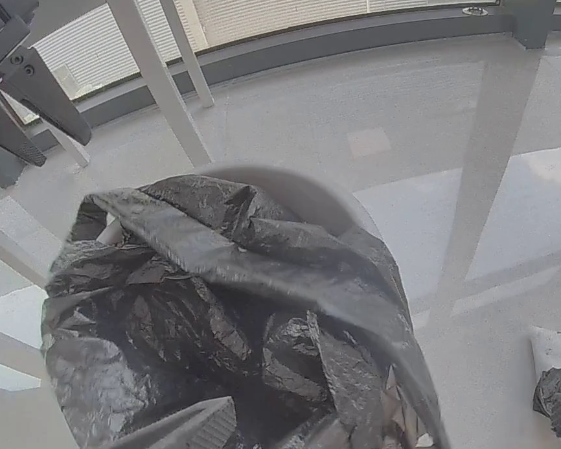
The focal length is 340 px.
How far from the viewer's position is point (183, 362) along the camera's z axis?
0.828 ft

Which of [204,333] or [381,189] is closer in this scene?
[204,333]

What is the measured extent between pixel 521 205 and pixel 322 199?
0.39m

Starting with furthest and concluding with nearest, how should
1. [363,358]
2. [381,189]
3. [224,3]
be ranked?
1. [224,3]
2. [381,189]
3. [363,358]

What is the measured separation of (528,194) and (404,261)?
23.8cm

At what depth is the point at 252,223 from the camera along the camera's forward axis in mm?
203

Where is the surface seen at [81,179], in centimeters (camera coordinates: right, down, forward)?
(-47.5, -10.5, 78.0)

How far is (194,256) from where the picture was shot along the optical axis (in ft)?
0.65

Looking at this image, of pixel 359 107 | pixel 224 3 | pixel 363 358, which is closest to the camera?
pixel 363 358

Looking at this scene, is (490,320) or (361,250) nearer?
(361,250)

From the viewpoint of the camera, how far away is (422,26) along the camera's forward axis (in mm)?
727

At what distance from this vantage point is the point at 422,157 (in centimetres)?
52.6

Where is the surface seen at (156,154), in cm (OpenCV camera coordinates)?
(-27.2, -14.8, 73.7)

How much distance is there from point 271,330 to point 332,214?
84 millimetres

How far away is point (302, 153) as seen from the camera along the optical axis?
60.7 cm

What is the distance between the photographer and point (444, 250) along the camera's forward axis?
1.369ft

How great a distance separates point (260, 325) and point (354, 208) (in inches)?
4.20

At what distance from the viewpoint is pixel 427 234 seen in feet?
1.44

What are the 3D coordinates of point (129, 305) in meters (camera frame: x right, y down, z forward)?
(-0.118, 0.060, 0.258)

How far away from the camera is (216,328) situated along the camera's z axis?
247mm

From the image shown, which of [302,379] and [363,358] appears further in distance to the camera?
[302,379]

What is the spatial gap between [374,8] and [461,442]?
0.96m

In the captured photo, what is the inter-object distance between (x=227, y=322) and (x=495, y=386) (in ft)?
1.02
